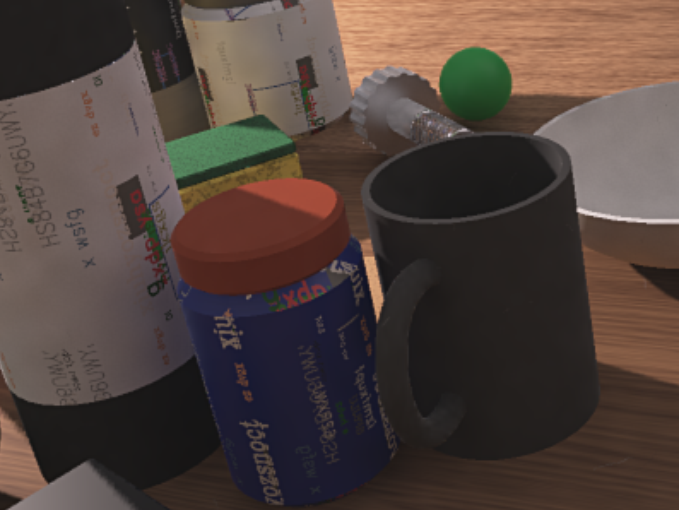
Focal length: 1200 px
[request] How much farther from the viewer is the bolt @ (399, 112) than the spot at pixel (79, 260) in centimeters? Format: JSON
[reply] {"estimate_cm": 24.0}
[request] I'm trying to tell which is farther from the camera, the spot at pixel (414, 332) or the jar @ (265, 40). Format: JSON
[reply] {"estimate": "jar @ (265, 40)"}
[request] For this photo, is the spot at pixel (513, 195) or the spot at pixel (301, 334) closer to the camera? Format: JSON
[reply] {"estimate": "spot at pixel (301, 334)"}
